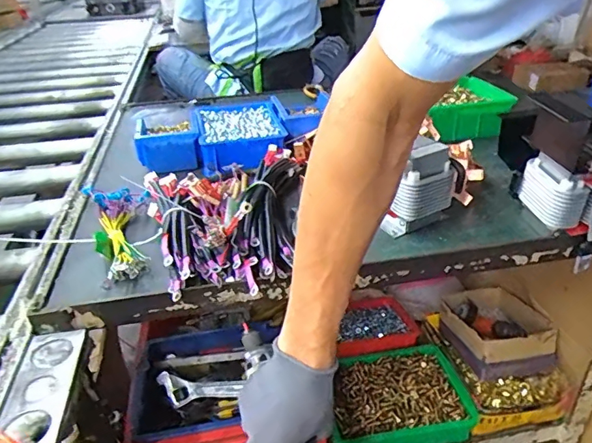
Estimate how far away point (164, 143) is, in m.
0.80
